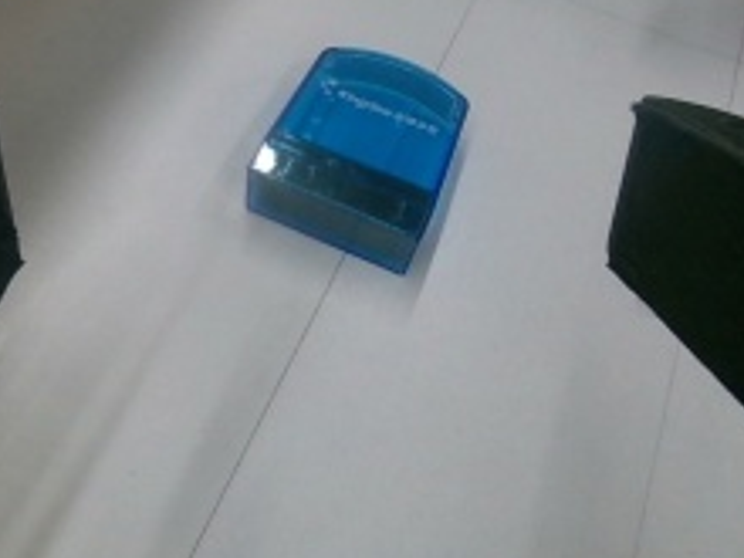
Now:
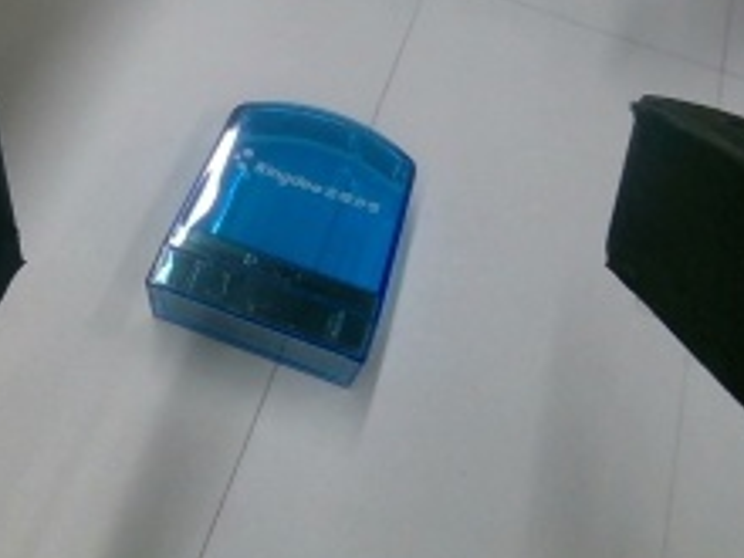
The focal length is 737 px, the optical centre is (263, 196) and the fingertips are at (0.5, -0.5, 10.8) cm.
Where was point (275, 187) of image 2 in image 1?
[354, 109]
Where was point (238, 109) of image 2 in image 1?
[325, 52]
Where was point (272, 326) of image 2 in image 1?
[347, 208]
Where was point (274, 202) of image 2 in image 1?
[353, 120]
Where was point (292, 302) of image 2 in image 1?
[364, 192]
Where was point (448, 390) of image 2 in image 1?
[486, 286]
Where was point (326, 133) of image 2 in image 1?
[396, 79]
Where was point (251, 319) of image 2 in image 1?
[331, 202]
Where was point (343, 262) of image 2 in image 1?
[407, 168]
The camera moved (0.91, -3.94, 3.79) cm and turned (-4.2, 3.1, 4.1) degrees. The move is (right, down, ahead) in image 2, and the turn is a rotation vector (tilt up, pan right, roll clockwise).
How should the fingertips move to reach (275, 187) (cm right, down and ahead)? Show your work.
Same point in image 1: (354, 109)
Lens distortion: small
Corrected for the turn = (354, 109) rotated by (4.2, -3.1, -4.1) degrees = (306, 49)
Disparity in y = 49 − 187 = -138 px
Pixels from centre = 49 − 196 = -147 px
Depth = (focal length × move down − pixels from centre × move ahead) / disparity = (737 × (-3.94) − (-147) × 3.79) / (-138) = (-2903.78 − (-557.13)) / (-138) = -2346.65 / (-138) = 17.0 cm
Right of the camera = (x − centre x) × depth / focal length = (275 − 263) × 17.0 / 737 = 0.3 cm
Down from the camera = (y − centre y) × depth / focal length = (187 − 196) × 17.0 / 737 = -0.2 cm
Offset = (right, down, depth) − fingertips = (0.3, -0.2, 17.0) − (0.5, -0.5, 10.8) = (-0.2, 0.3, 6.2) cm
Between the fingers? no
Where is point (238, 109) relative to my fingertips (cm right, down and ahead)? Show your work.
Same point in image 1: (325, 52)
Lens distortion: small
Corrected for the turn = (325, 52) rotated by (4.2, -3.1, -4.1) degrees = (273, -7)
Disparity in y = -7 − 109 = -116 px
Pixels from centre = -7 − 196 = -203 px
Depth = (focal length × move down − pixels from centre × move ahead) / disparity = (737 × (-3.94) − (-203) × 3.79) / (-116) = (-2903.78 − (-769.37)) / (-116) = -2134.41 / (-116) = 18.4 cm
Right of the camera = (x − centre x) × depth / focal length = (238 − 263) × 18.4 / 737 = -0.6 cm
Down from the camera = (y − centre y) × depth / focal length = (109 − 196) × 18.4 / 737 = -2.2 cm
Offset = (right, down, depth) − fingertips = (-0.6, -2.2, 18.4) − (0.5, -0.5, 10.8) = (-1.1, -1.7, 7.6) cm
Between the fingers? no
